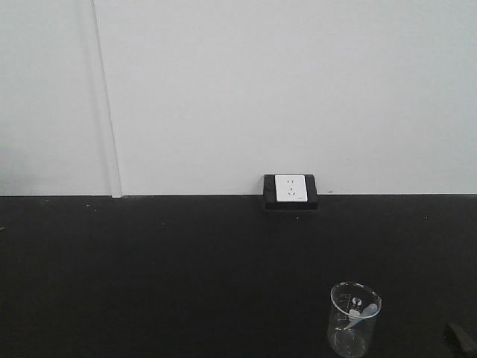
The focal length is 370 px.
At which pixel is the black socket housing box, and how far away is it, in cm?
(281, 192), 102.7 cm
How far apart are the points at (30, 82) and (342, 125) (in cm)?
84.6
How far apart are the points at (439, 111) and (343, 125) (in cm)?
27.0
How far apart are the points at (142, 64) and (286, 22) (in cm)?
37.9
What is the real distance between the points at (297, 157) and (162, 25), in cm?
49.9
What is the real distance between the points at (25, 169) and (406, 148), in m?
1.109
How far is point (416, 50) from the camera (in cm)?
93.8
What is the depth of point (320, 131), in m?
1.022
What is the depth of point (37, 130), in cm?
101.6
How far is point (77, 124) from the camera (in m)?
1.017
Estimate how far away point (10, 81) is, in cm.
94.6
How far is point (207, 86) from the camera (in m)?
0.972
